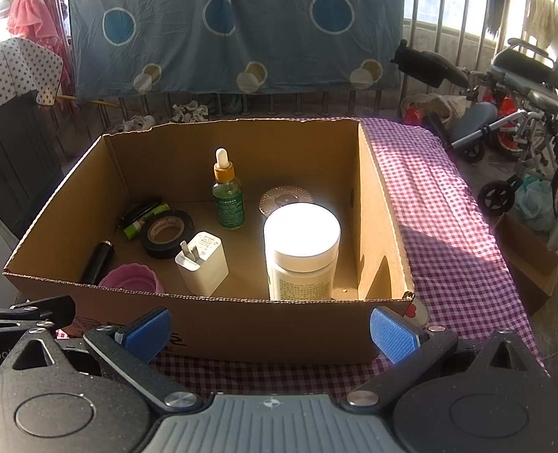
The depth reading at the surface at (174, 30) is 49 in.
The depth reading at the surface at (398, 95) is 59 in.
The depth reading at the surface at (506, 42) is 45 in.
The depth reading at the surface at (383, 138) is 19 in.
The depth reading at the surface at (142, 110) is 62 in.
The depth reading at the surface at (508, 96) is 42 in.
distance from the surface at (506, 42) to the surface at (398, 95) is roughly 31 in
